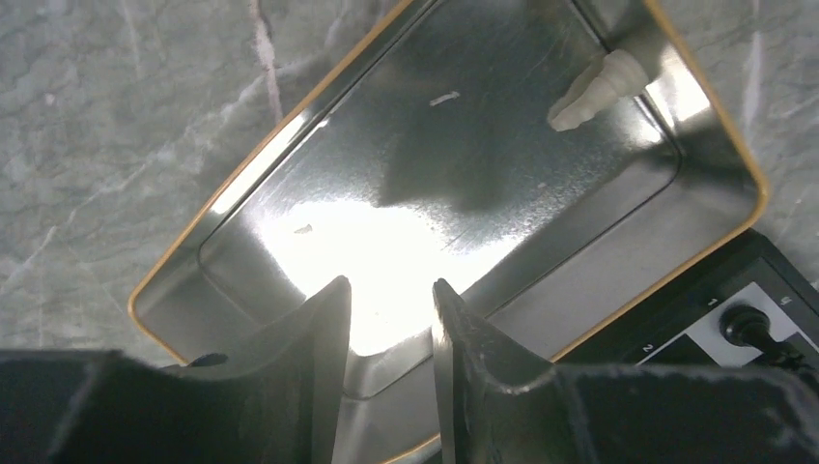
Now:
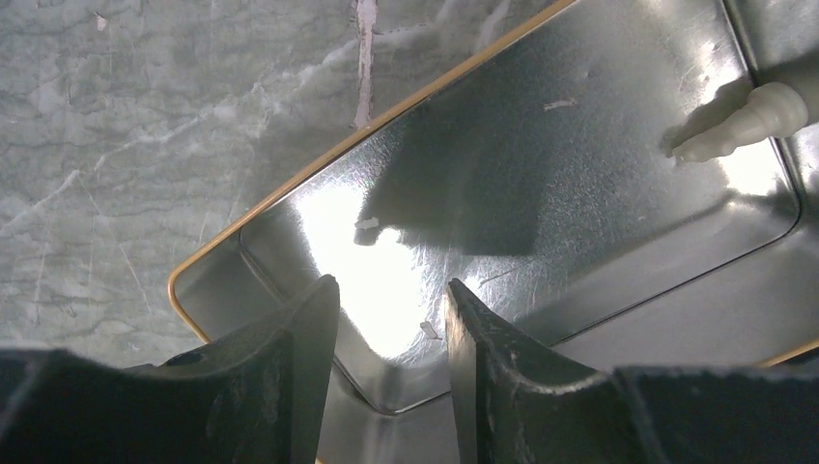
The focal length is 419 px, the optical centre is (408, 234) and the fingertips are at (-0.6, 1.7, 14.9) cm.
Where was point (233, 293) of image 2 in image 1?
[197, 309]
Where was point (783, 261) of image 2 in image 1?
[676, 202]
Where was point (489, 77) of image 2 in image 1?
[376, 86]
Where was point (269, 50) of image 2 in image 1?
[192, 97]
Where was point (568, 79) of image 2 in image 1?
[445, 75]
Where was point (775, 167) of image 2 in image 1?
[648, 120]
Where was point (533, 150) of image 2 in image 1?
[434, 143]
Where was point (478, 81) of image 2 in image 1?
[368, 91]
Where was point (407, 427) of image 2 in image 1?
[373, 410]
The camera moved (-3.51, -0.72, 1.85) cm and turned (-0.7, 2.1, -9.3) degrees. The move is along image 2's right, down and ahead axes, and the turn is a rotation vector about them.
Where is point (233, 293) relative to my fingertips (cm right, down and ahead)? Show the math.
Same point in image 1: (197, 309)
Lens distortion: small
With the camera's turn undone = (197, 309) rotated by (0.7, -2.1, 9.3) degrees = (169, 268)
Parallax in x = 169 − 233 = -64 px
Pixels from centre = 169 − 408 = -239 px
Depth = (focal length × move right − pixels from centre × move ahead) ÷ parallax = (419 × (-3.51) − (-239) × 1.85) ÷ (-64) = (-1470.69 − (-442.15)) ÷ (-64) = -1028.54 ÷ (-64) = 16.1 cm
Right of the camera = (x − centre x) × depth ÷ focal length = (233 − 408) × 16.1 ÷ 419 = -6.7 cm
Down from the camera = (y − centre y) × depth ÷ focal length = (293 − 234) × 16.1 ÷ 419 = 2.3 cm
Offset = (right, down, depth) − fingertips = (-6.7, 2.3, 16.1) − (-0.6, 1.7, 14.9) = (-6.1, 0.6, 1.2) cm
If I closed now, would that point be between the fingertips? no
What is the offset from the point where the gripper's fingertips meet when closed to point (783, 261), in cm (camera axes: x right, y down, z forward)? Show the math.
Same point in image 1: (676, 202)
Lens distortion: small
With the camera's turn undone = (676, 202) rotated by (0.7, -2.1, 9.3) degrees = (657, 239)
Parallax in x = 657 − 783 = -126 px
Pixels from centre = 657 − 408 = 249 px
Depth = (focal length × move right − pixels from centre × move ahead) ÷ parallax = (419 × (-3.51) − 249 × 1.85) ÷ (-126) = (-1470.69 − 460.65) ÷ (-126) = -1931.34 ÷ (-126) = 15.3 cm
Right of the camera ≈ 13.9 cm
Down from the camera ≈ 1.0 cm
Offset = (right, down, depth) − fingertips = (13.9, 1.0, 15.3) − (-0.6, 1.7, 14.9) = (14.5, -0.7, 0.4) cm
If I closed now, would that point be between the fingertips? no
